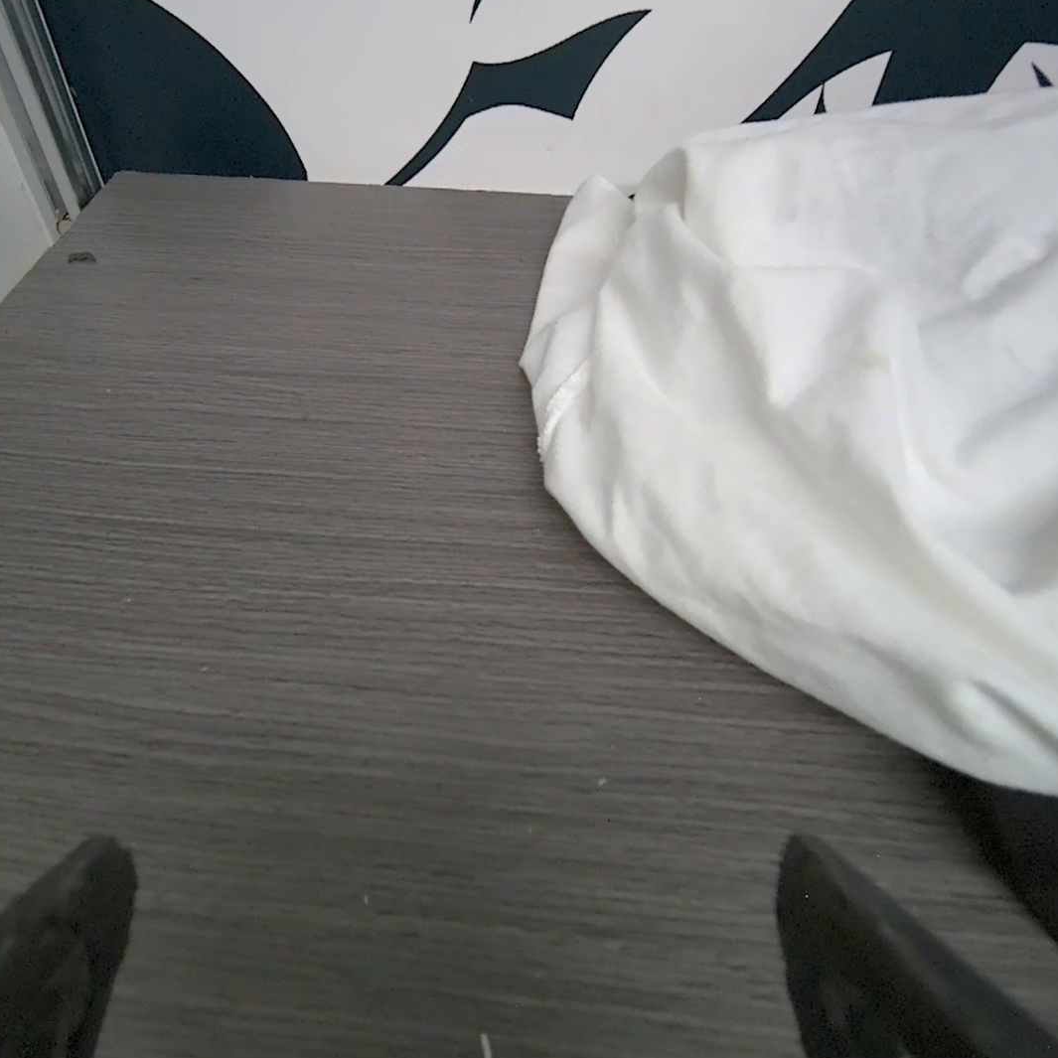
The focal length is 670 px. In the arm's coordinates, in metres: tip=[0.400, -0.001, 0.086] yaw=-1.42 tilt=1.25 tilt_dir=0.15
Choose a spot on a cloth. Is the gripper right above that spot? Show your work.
Cloth: at (947, 365)
Spot straight below the gripper: (436, 1001)
Offset right in the image ≈ 0.143 m
Offset up in the image ≈ 0.125 m
Image right, in the arm's axes = (cos(yaw), sin(yaw)) = (cos(-1.42), sin(-1.42)) = (0.150, -0.989)
Image up, in the arm's axes = (-sin(yaw), cos(yaw)) = (0.989, 0.150)
Move = offset right × image right + offset up × image up = 0.143 × (0.150, -0.989) + 0.125 × (0.989, 0.150) = (0.145, -0.123) m
Goal = tip + move = (0.400, -0.001) + (0.145, -0.123) = (0.545, -0.124) m
Distance to move = √(0.145² + (-0.123)²) = 0.190 m
Lined up (within 0.02 m)? 0.190 ≥ 0.02, so no
